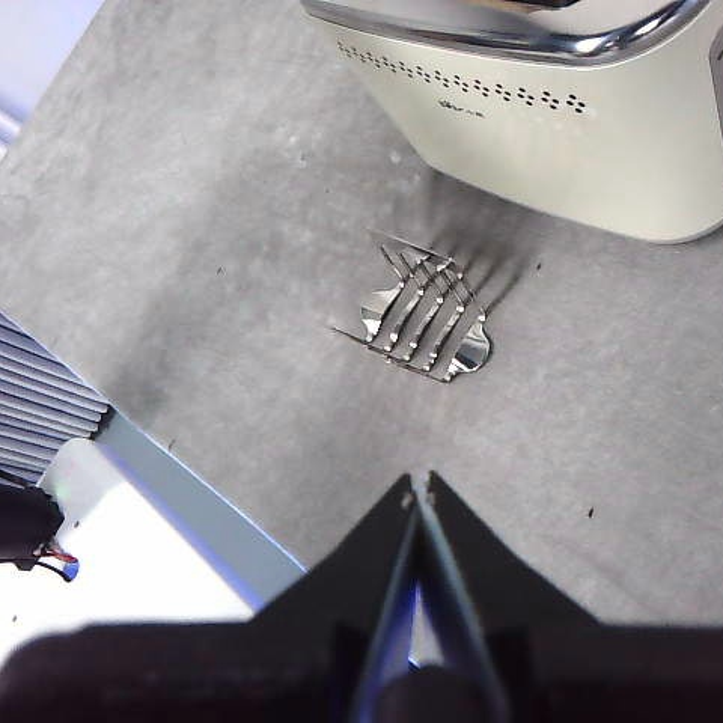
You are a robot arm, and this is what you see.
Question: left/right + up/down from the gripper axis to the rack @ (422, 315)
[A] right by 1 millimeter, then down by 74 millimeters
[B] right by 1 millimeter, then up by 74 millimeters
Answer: A

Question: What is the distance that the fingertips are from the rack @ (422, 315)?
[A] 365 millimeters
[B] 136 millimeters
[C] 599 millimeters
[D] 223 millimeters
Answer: A

